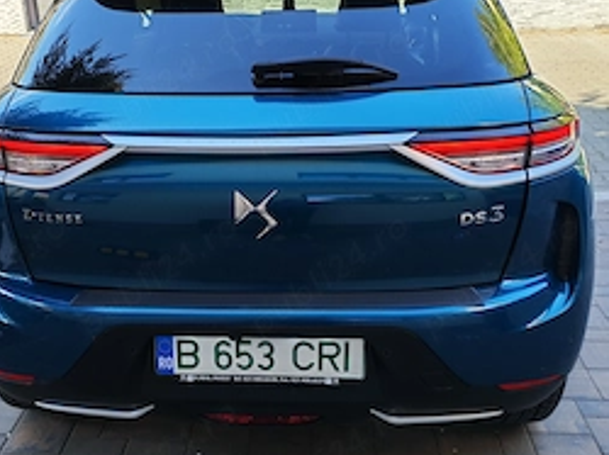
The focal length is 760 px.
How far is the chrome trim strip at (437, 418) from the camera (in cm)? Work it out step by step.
Endpoints: (370, 413), (502, 415)
Real size ~ 35.9 cm
Size in the image = sqrt((502 - 370)**2 + (415 - 413)**2) = 132 px
Depth = focal length * real size / size in the image = 760 * 35.9 / 132 = 206.7 cm
